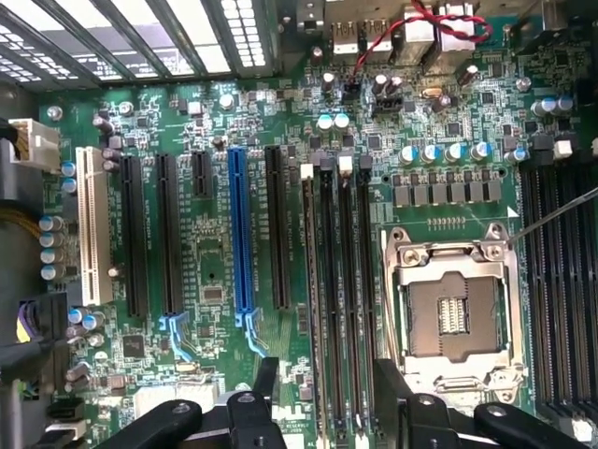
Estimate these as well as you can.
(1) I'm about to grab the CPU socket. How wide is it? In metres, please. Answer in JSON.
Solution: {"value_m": 0.077}
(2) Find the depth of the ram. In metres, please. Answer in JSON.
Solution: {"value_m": 0.206}
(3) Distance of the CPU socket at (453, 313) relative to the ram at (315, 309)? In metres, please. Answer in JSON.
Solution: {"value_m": 0.078}
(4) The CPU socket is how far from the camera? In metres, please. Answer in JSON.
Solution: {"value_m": 0.206}
